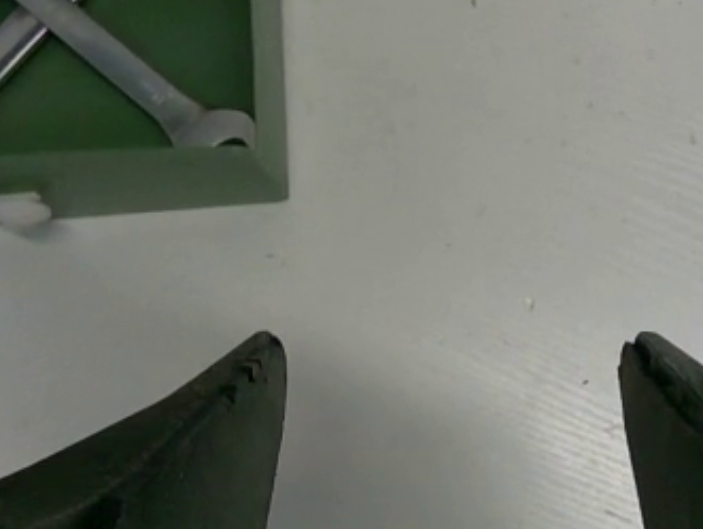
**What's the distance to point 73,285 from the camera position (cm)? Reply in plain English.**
Point 73,285 lies at roughly 33.7 cm from the camera.

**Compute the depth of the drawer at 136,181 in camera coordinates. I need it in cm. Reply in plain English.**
The range from the camera to the drawer at 136,181 is 29.9 cm.

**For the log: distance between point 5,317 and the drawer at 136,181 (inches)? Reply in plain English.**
A straight line from point 5,317 to the drawer at 136,181 would be 3.3 in long.

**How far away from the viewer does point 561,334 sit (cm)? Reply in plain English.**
Point 561,334 sits 30.8 cm from the camera.

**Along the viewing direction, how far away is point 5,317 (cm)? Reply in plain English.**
In camera coordinates, point 5,317 has a depth of 33.8 cm.

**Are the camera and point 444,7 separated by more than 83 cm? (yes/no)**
No.

